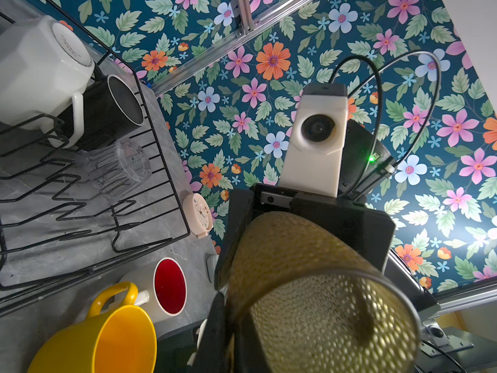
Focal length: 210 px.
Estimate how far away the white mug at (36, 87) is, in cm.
23.6
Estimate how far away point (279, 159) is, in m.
0.752
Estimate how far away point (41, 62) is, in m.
0.215
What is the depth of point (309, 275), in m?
0.068
